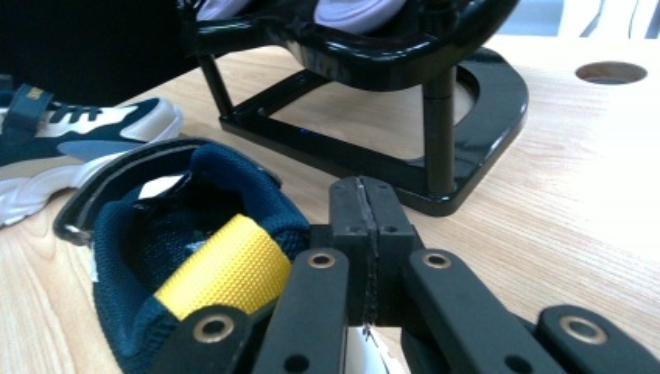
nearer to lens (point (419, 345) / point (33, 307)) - Point (419, 345).
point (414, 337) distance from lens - 0.069 m.
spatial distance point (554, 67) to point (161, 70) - 1.071 m.
